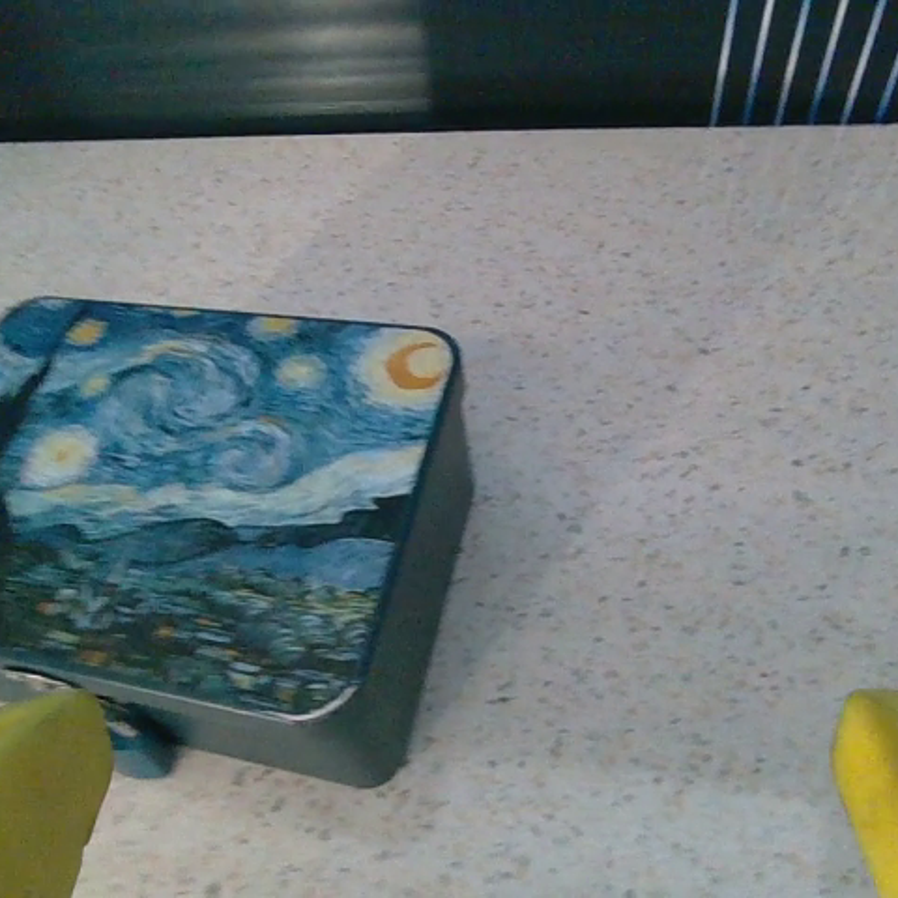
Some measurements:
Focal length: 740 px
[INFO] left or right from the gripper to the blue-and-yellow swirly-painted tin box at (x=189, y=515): left
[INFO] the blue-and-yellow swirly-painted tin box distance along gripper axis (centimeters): 10.7
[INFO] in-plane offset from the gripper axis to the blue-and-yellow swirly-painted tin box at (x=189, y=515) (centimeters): 7.6 to the left, 3.2 down
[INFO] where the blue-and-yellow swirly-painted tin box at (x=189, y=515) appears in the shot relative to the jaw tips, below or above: above
